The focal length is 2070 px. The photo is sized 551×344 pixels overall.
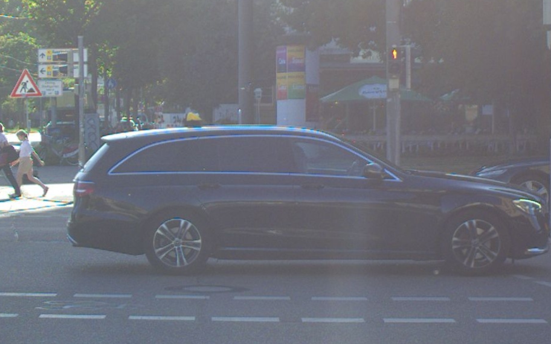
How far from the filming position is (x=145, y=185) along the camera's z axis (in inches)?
799

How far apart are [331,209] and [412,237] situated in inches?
33.2

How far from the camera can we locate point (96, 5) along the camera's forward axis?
255 feet

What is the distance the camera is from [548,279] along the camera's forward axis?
20121mm

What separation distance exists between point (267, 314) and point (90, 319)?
1.50 metres

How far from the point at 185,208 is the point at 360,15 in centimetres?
2570

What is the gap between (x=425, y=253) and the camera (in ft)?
67.0

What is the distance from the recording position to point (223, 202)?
20300mm

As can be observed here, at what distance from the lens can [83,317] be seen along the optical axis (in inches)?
645

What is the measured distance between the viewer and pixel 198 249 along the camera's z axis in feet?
66.7

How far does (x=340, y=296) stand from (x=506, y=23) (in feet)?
101

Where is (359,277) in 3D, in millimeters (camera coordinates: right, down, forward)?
(815, 1028, 20206)

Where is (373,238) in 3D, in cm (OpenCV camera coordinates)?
(96, 65, 2040)

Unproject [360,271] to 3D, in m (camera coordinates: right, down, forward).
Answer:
(0.86, 1.00, 21.09)

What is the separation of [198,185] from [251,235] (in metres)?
0.71

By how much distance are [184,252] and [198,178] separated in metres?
0.74

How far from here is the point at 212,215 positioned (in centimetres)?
2039

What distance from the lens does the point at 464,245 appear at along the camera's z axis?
67.2 ft
